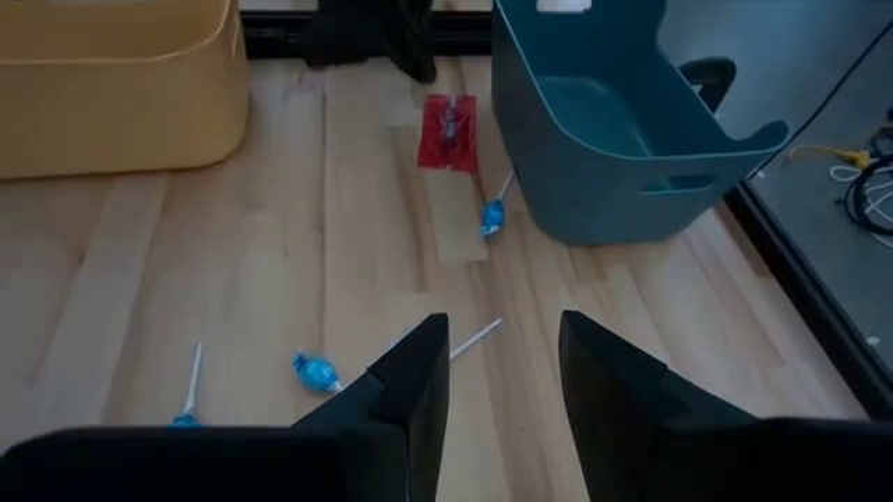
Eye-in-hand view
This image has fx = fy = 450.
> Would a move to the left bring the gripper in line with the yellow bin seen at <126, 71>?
Yes.
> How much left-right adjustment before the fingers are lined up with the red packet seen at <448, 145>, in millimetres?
13mm to the left.
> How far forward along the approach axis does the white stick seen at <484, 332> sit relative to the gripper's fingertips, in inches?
~8.0in.
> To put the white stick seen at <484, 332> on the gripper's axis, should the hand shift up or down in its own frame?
Down.
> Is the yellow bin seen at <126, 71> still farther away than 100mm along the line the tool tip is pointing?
Yes.
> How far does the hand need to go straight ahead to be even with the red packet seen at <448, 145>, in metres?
~0.373m.
